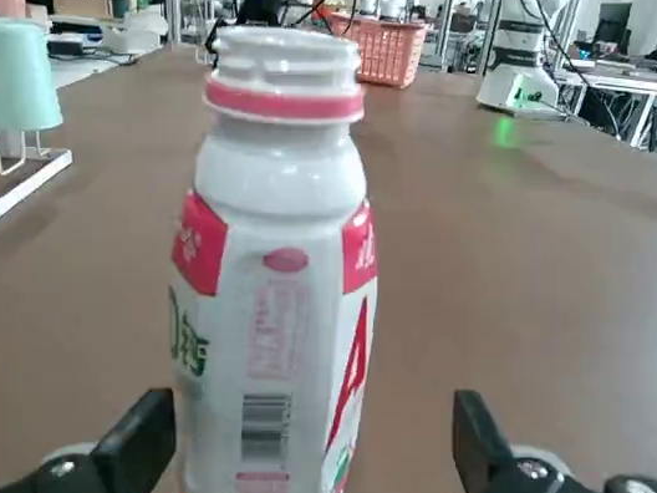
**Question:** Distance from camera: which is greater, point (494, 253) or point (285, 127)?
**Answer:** Point (494, 253).

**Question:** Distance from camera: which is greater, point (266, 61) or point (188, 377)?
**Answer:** Point (188, 377).

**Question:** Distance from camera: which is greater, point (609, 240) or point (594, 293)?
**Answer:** Point (609, 240).

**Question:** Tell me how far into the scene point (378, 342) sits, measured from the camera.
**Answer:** Roughly 33.1 centimeters.

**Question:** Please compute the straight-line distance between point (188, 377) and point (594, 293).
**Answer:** Roughly 39.3 centimeters.

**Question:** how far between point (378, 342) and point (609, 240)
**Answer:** Roughly 35.1 centimeters.

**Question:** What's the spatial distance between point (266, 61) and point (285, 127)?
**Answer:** Roughly 1.5 centimeters.

